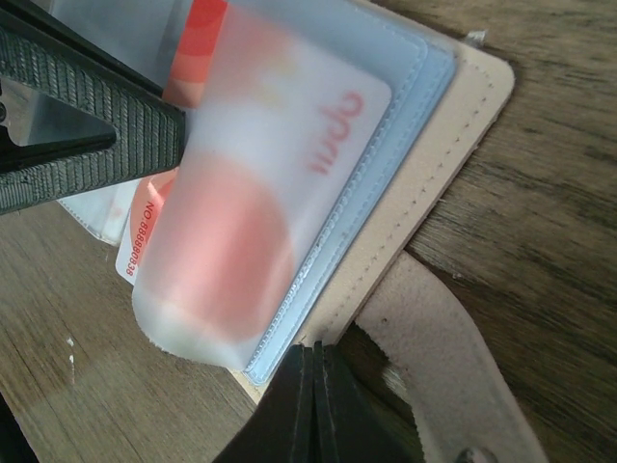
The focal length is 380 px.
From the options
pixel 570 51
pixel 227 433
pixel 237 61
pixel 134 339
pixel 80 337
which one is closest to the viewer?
pixel 570 51

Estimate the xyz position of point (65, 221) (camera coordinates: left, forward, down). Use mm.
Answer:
(112, 173, -5)

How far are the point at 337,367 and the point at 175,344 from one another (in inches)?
2.08

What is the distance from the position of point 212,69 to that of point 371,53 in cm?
3.9

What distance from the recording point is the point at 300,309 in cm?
9.4

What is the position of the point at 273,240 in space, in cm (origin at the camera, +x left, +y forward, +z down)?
(0.8, 9.2, 0.2)

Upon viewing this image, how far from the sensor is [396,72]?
75 mm

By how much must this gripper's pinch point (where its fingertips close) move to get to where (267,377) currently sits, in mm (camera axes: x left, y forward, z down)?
(12, 6, 5)

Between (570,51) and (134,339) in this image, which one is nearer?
(570,51)

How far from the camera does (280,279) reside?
0.307 ft

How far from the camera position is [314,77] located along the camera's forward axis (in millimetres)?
81

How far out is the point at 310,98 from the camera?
8.2 centimetres

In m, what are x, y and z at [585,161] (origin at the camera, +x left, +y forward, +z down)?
(-0.049, 0.065, -0.012)

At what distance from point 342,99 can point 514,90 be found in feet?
0.108

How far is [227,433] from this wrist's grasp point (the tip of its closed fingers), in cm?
4.9

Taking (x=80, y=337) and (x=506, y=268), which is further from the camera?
(x=80, y=337)

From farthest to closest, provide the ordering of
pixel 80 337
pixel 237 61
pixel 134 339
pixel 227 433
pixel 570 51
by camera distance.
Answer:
pixel 80 337 → pixel 134 339 → pixel 227 433 → pixel 237 61 → pixel 570 51

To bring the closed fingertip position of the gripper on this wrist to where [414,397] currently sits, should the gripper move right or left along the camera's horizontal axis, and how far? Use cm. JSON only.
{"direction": "right", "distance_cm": 2.2}

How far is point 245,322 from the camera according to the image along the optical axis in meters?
0.099

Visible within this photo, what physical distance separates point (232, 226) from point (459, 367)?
6.0 cm

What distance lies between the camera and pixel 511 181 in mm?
72

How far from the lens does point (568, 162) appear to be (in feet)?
0.219

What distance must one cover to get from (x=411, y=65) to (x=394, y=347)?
2.36 inches

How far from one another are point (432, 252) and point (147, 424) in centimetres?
13.2

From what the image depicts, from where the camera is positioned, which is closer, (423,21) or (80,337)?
(423,21)

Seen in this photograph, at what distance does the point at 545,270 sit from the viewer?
7.0 cm

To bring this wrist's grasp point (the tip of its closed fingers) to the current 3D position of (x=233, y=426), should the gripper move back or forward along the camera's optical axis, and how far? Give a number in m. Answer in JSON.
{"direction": "forward", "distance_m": 0.025}
